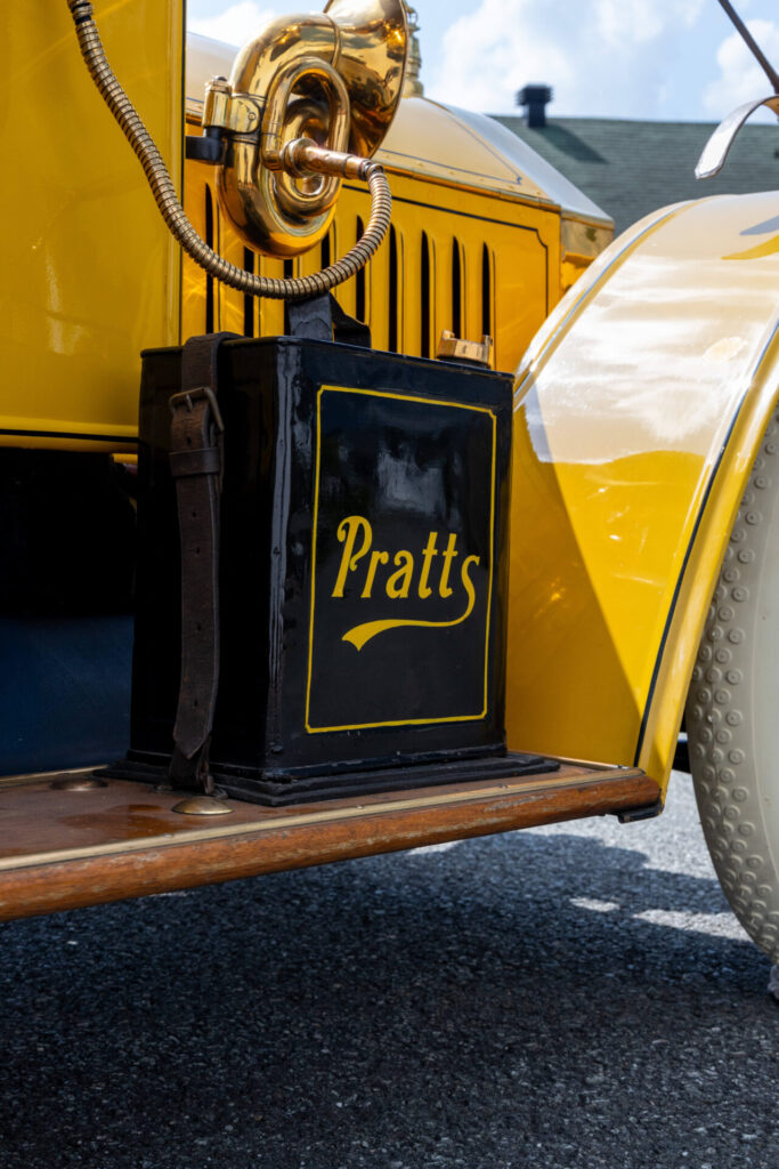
From the lens, the leather strap near (196, 554) is about 1.26 m away.
In this image, the depth of the black fuel can near (335, 572) is roughly 1.29 m.
The camera is separated from the spot at pixel (35, 246) by 1.28 m.
In this image, the depth of the spot at pixel (425, 404) is roughly 1.34 m.
The straight-line distance between the leather strap near (196, 554) and the black fuel can near (335, 572) is 0.09 m.
The scene depth at the spot at pixel (5, 115) is 1.26 m.
